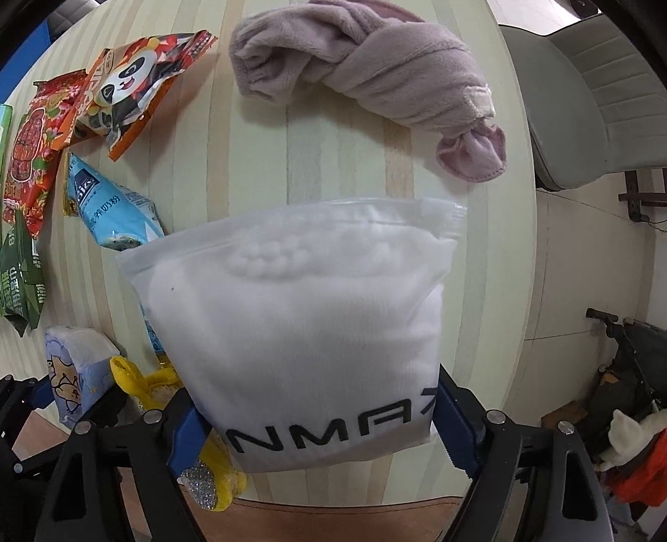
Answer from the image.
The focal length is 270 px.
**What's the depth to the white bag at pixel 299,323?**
3.1 inches

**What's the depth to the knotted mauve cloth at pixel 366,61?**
3.3 inches

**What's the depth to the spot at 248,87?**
3.6 inches

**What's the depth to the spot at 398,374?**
3.3 inches

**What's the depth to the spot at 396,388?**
3.3 inches

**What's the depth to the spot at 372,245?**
3.2 inches

